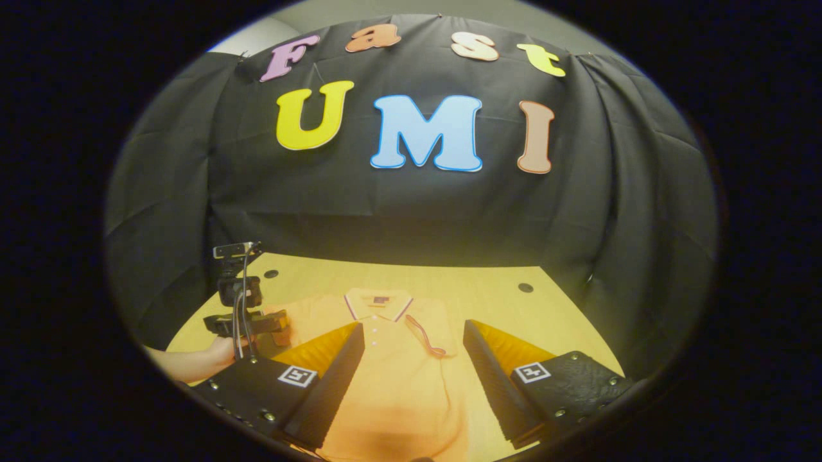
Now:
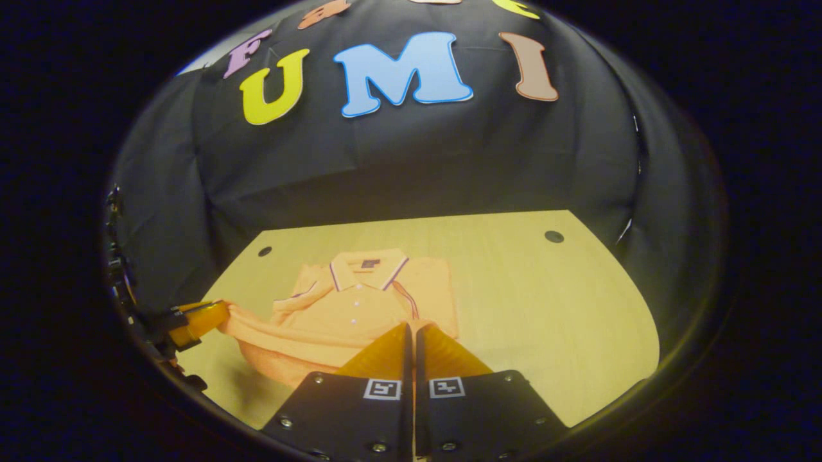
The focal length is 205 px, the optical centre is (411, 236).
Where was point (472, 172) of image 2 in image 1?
[467, 232]
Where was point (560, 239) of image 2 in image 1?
[530, 289]
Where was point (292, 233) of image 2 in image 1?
[298, 260]
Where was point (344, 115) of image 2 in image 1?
[372, 164]
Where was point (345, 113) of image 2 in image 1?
[373, 162]
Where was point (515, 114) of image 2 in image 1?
[511, 185]
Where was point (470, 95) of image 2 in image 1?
[479, 167]
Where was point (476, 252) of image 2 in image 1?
[465, 297]
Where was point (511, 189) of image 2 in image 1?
[495, 247]
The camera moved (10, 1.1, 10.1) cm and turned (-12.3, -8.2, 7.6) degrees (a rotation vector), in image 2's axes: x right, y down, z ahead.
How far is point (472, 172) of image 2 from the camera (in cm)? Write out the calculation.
In image 1: (467, 232)
Lens distortion: too large to triangulate
Depth by eye ≈ 50.6 cm
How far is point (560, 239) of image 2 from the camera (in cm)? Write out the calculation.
In image 1: (530, 289)
Lens distortion: too large to triangulate
Depth by eye ≈ 40.9 cm
